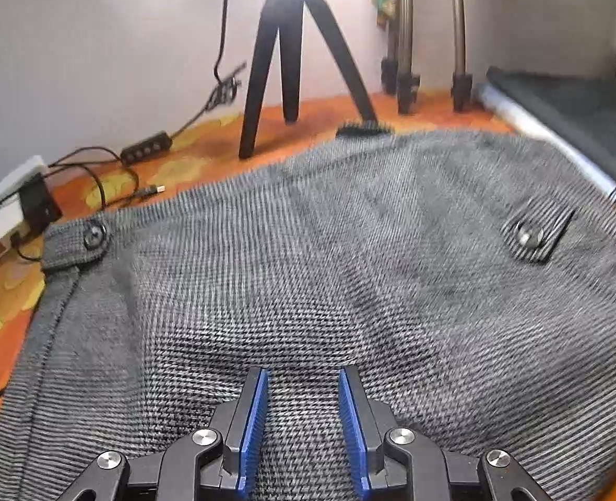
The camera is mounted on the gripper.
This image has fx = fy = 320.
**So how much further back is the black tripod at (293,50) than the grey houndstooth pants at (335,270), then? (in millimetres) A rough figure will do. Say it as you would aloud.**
one hundred nineteen millimetres

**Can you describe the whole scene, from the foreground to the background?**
A two-fingered gripper with blue inner pads reaches over a grey houndstooth garment with buttoned tabs, spread on an orange and yellow patterned surface. Behind it are the legs of a black tripod and some metal poles, with tangled black cables on the left. A dark item lies at the right, and a pale wall is at the back.

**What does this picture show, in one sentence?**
A robotic gripper is poised over a grey houndstooth garment laid out on an orange patterned surface, with tripod legs and cables behind it.

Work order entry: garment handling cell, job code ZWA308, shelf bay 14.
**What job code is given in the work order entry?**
The job code is ZWA308.

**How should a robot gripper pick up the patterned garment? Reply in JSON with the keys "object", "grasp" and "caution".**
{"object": "grey houndstooth garment", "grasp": "pinch a fold of the fabric between the fingers and lift slowly", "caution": "avoid pulling on the buttons or snagging the nearby cables"}

